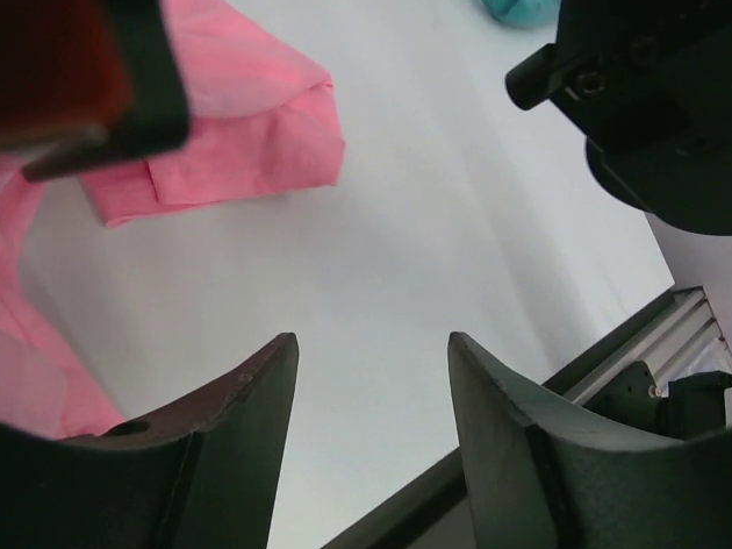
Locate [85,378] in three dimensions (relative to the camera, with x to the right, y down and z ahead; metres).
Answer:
(-0.156, 0.058, 0.256)

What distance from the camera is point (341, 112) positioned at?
15.30 inches

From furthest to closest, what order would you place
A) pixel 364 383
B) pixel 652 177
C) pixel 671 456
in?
pixel 364 383 → pixel 652 177 → pixel 671 456

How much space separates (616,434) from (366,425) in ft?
1.01

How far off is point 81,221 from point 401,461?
269 millimetres

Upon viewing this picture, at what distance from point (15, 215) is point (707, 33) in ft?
1.00

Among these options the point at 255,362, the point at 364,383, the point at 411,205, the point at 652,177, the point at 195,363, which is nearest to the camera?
the point at 255,362

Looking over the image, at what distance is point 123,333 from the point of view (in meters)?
0.27

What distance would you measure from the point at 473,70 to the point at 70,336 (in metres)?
0.45

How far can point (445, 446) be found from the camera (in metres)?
0.37

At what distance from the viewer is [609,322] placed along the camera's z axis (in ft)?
1.69

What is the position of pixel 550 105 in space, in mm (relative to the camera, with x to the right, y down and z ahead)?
(223, -206, 552)

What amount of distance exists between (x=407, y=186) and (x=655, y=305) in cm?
39.7

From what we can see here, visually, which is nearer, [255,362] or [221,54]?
[255,362]

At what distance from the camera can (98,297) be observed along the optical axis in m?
0.27

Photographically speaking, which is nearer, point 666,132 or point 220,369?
point 666,132

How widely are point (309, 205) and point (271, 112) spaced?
74 mm

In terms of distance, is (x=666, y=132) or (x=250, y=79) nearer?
(x=666, y=132)

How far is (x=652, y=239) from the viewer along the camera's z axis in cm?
60.9

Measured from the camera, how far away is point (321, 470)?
315 mm

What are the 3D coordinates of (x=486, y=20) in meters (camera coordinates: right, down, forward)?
(0.138, -0.292, 0.523)

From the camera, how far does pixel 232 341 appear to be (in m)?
0.30

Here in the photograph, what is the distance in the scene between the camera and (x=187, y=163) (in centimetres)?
28.9
